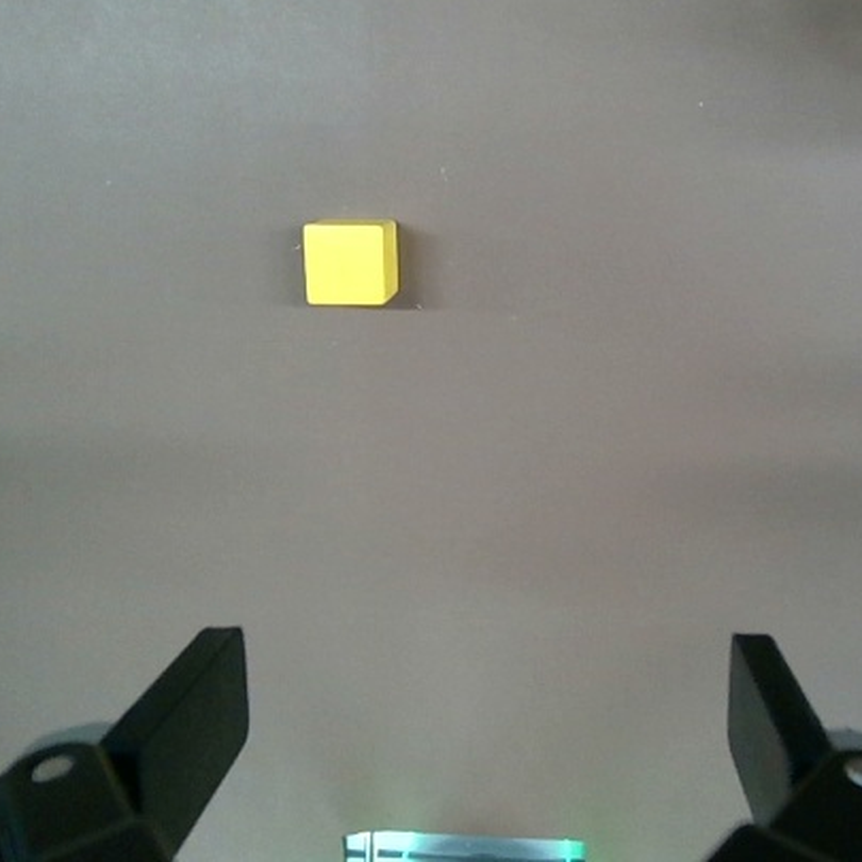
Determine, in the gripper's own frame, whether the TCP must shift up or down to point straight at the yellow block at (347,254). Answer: You'd move up.
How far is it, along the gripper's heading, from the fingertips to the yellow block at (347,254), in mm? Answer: About 354 mm.
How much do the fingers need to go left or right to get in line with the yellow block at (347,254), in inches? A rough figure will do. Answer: That's 4 in to the left.
